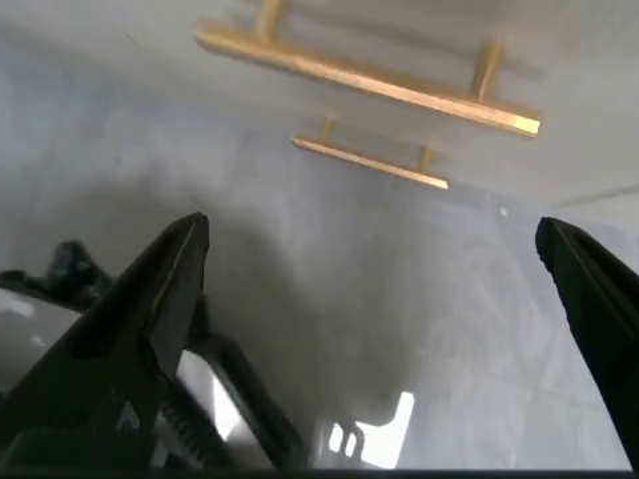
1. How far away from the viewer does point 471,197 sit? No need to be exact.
61 centimetres
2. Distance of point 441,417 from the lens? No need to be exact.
65 centimetres
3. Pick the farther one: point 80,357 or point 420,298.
point 420,298
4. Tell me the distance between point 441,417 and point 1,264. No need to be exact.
73 centimetres
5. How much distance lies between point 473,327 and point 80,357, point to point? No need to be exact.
62 centimetres
